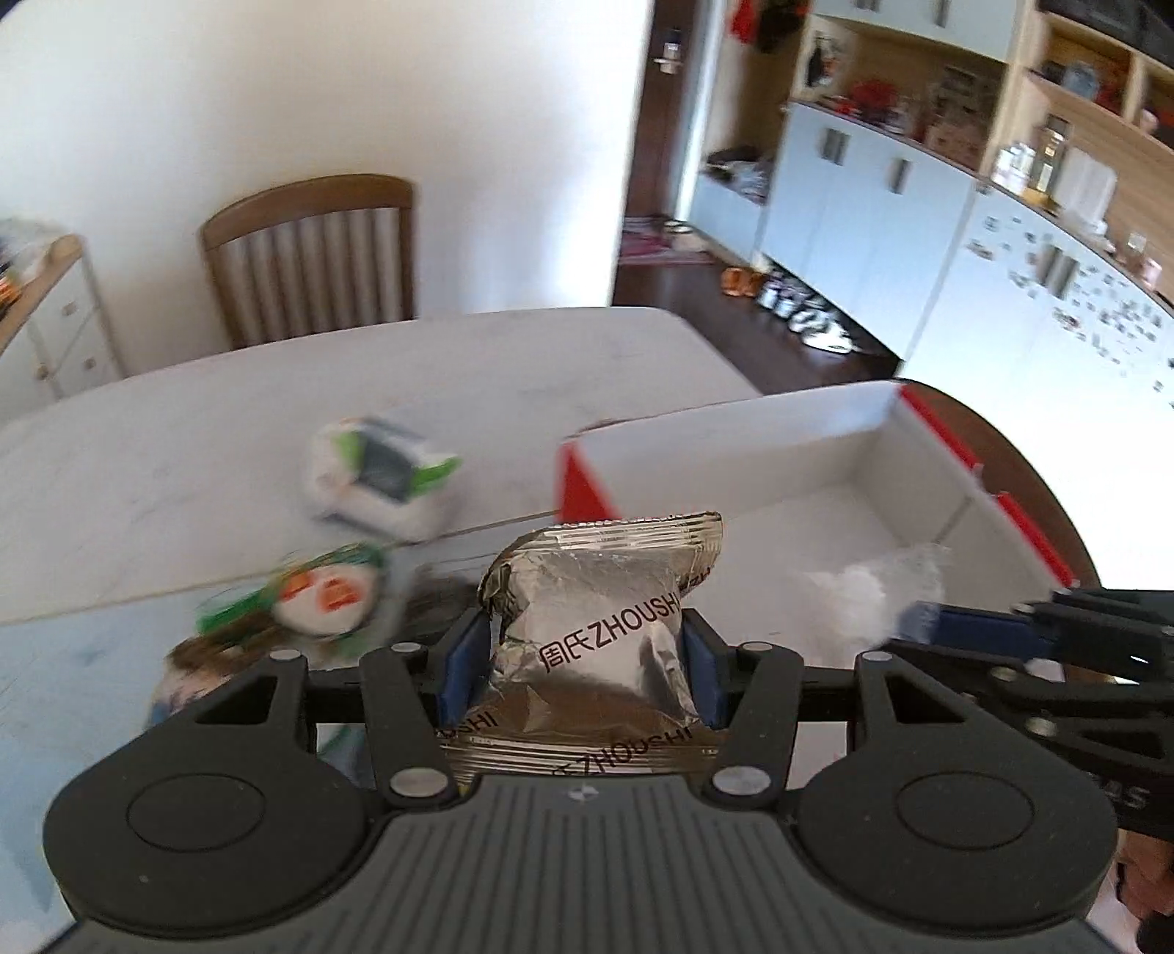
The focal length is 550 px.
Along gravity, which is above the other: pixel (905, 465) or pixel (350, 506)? The one that's higher is pixel (905, 465).
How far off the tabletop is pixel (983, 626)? Pixel (983, 626) is 0.175 meters above the tabletop.
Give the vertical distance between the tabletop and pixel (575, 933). Relative to the tabletop, the height of pixel (575, 933) is 0.241 meters.
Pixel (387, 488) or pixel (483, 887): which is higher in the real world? Of pixel (387, 488) and pixel (483, 887), pixel (483, 887) is higher.
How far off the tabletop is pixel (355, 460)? Pixel (355, 460) is 0.044 meters above the tabletop.
